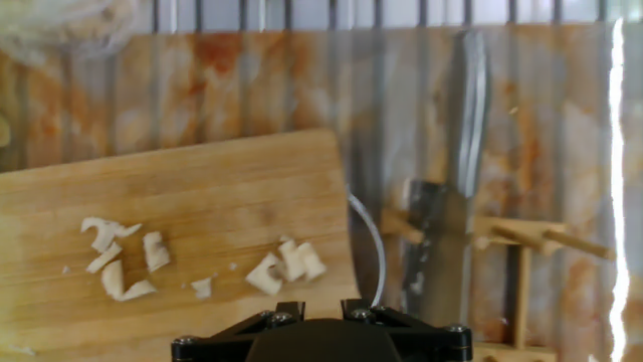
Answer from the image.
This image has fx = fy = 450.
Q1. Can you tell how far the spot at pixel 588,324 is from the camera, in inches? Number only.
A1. 16.1

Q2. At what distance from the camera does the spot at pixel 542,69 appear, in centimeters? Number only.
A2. 40.6

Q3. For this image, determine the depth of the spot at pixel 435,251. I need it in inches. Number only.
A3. 13.8

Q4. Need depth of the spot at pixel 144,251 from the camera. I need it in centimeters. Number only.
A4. 39.5

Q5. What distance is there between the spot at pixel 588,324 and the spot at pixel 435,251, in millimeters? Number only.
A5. 179

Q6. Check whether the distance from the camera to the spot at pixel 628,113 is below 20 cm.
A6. No

